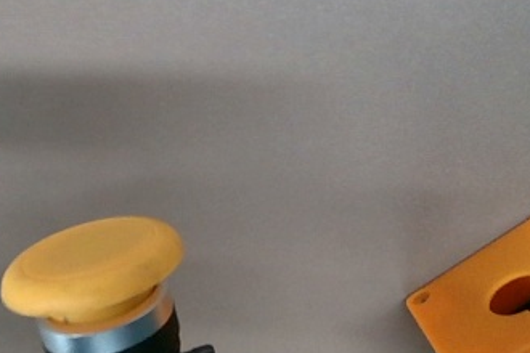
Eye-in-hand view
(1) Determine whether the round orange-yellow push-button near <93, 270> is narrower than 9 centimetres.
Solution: Yes
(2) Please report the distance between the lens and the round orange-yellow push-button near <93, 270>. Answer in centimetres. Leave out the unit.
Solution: 12.6
